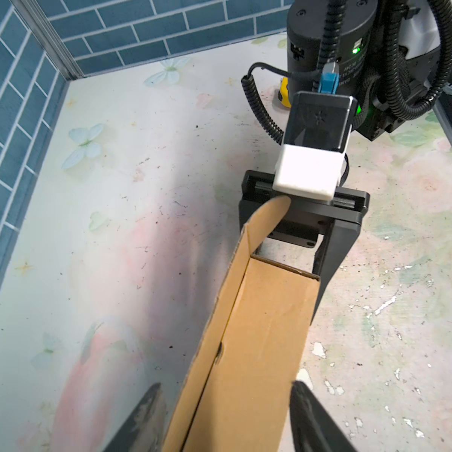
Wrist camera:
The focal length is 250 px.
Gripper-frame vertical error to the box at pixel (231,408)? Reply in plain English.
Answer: It's 0.054 m down in the gripper's frame.
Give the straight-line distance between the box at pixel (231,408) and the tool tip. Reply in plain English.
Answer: Approximately 0.062 m.
